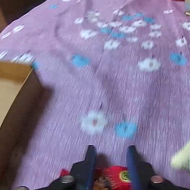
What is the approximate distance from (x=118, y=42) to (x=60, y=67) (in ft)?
0.296

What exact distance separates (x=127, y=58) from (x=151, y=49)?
38 mm

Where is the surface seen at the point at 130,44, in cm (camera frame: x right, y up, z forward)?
(4.9, 7.3, 20.8)

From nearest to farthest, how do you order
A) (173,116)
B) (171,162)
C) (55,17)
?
(171,162) < (173,116) < (55,17)

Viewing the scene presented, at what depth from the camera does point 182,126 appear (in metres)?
0.130

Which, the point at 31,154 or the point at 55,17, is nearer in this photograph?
the point at 31,154

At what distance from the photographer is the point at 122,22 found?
0.829 feet

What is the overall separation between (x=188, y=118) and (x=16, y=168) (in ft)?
0.615

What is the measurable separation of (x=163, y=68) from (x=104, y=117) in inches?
3.73

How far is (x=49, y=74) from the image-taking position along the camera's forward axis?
0.199 m

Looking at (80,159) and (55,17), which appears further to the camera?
(55,17)

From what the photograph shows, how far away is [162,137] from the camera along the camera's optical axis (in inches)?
5.07

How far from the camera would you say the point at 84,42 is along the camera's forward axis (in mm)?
223

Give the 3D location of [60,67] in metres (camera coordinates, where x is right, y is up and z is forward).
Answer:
(-0.046, 0.037, 0.202)

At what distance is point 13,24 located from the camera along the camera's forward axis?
0.329 meters

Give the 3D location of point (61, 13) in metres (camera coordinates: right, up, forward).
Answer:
(-0.079, 0.184, 0.308)

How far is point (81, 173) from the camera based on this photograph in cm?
8.4

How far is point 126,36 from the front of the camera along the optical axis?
22.3 centimetres

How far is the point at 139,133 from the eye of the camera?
0.136m

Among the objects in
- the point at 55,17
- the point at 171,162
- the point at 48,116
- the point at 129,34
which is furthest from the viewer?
the point at 55,17

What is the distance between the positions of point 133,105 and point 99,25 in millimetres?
169

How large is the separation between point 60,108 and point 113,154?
7.6 cm

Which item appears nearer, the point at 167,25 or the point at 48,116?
the point at 48,116
